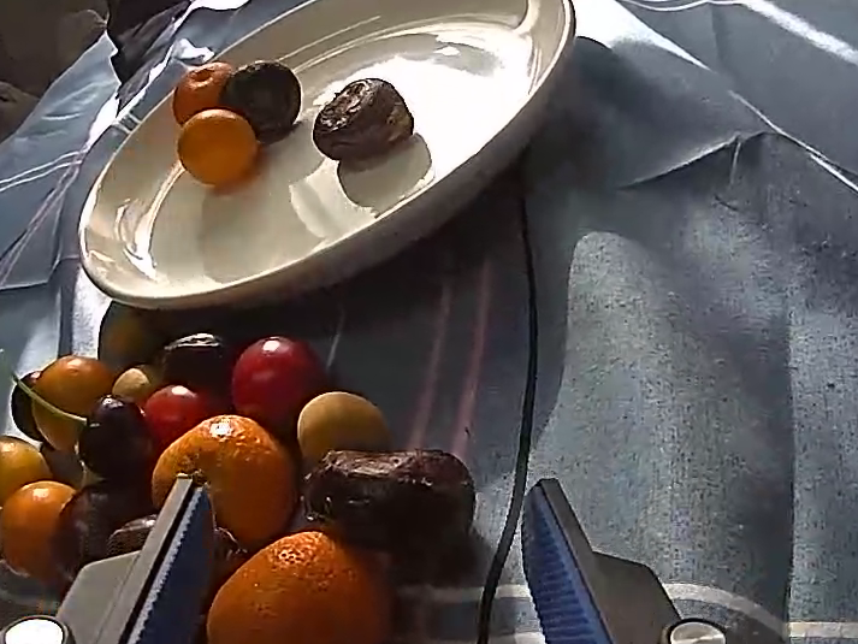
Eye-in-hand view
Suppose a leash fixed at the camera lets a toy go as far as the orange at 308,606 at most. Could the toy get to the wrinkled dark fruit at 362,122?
no
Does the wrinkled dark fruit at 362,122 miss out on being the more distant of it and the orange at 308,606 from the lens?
no
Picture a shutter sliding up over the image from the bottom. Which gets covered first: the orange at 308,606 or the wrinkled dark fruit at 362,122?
the orange
